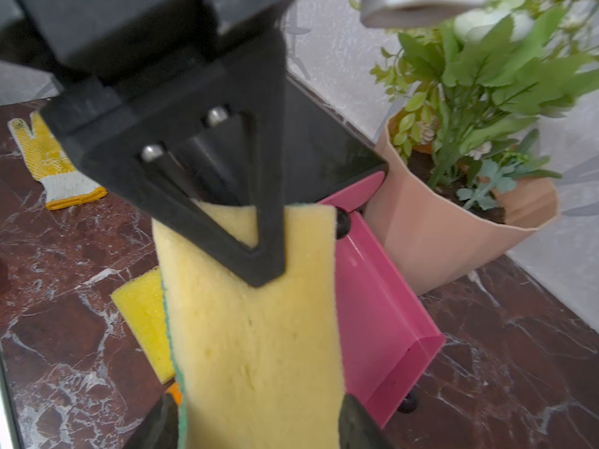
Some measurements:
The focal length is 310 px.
Describe the move, relative to the hand, that would put the fingertips at the sponge near (254, 335). Report lengths in inches. A rough figure will do. Use a full sentence.
The fingertips will meet the sponge near (254, 335) after a gripper-frame move of 0 inches left, 0 inches up and 1 inch forward.
